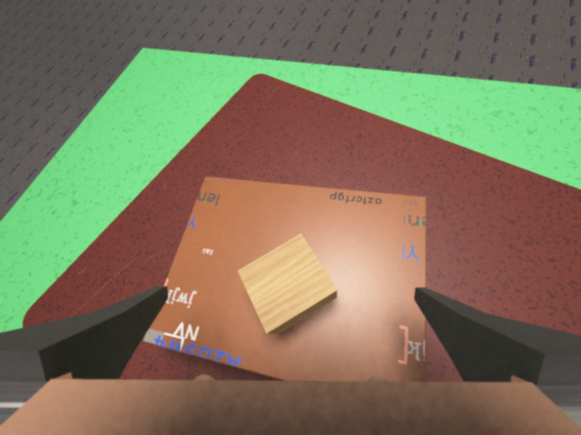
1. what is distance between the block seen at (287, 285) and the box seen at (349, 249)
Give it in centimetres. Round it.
Around 6 cm
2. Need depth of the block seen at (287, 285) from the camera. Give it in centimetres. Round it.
Around 13 cm
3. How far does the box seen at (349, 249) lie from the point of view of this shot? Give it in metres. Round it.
Around 0.17 m
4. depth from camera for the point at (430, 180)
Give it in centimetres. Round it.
Around 22 cm
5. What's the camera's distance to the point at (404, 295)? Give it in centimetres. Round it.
Around 15 cm
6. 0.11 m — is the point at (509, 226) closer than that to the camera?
No
